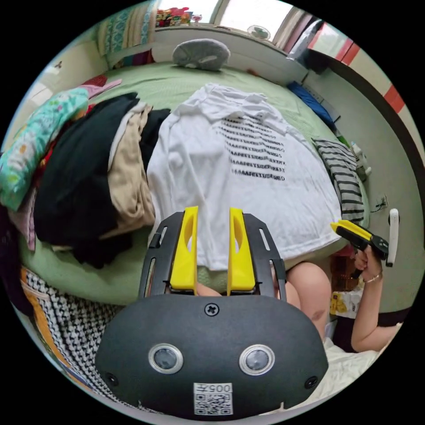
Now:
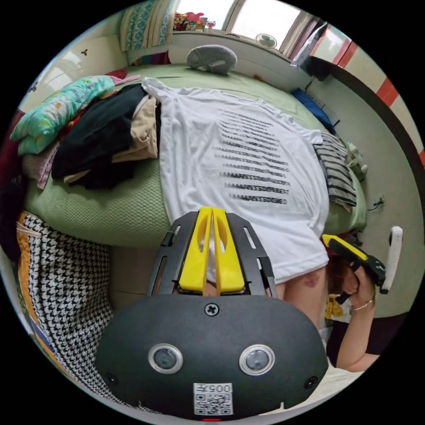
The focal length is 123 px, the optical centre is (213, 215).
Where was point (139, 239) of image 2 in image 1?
hidden
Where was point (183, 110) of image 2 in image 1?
[178, 136]
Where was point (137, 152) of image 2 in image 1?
[128, 225]
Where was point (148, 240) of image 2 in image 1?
hidden
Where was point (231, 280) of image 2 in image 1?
moved
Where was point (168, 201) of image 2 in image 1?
hidden
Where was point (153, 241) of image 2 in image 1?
hidden
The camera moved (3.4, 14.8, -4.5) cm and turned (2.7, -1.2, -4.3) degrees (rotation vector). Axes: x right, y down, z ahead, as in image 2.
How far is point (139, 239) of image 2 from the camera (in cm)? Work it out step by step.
In image 1: hidden, so can't triangulate
Depth by eye ≈ 25.7 cm
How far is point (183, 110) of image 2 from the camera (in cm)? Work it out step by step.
In image 1: (178, 136)
Lens distortion: too large to triangulate
Depth by eye ≈ 28.3 cm
